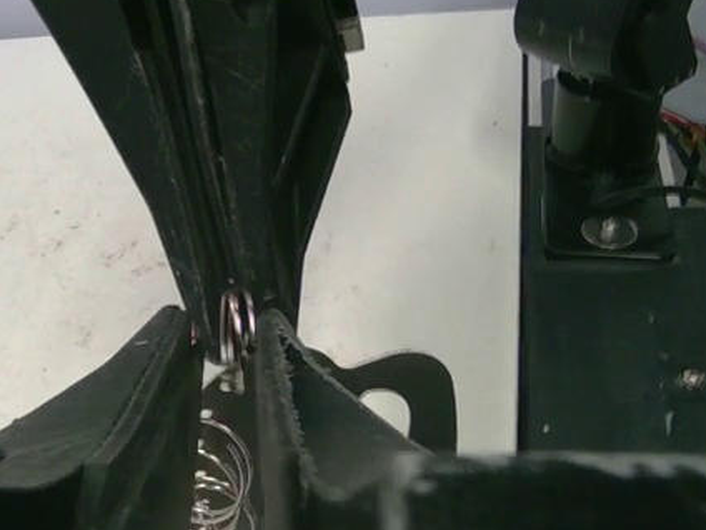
Depth of the surface at x=543, y=319 from the viewer? Roughly is fine.

Around 415 mm.

What's the depth to the surface at x=463, y=362? Roughly is fine.

Around 398 mm.

Give the depth of the surface at x=663, y=152 relative to the camera. Roughly is fine.

Around 514 mm.

Could you check which is nearer to the camera, the surface at x=503, y=179 or the surface at x=65, y=120?

The surface at x=503, y=179.

Please verify whether the lens is less than 880 mm from the surface at x=605, y=182. True or false?

True.

Depth of the surface at x=132, y=275 from the viewer? Roughly is fine.

Around 470 mm.

How far do you reckon the surface at x=132, y=275 is from the surface at x=663, y=152? Roughly is fine.

Around 366 mm.

Calculate the distance from the surface at x=605, y=182 to the surface at x=543, y=319. Roughly is fine.

Around 116 mm.

